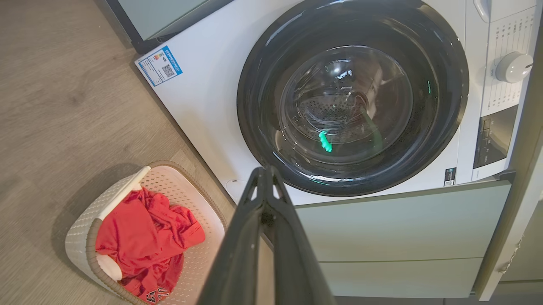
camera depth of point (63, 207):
359 millimetres
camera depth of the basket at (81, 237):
286 millimetres
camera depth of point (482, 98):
397 millimetres
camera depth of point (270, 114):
507 millimetres
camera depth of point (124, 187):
321 millimetres
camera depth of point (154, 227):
436 millimetres
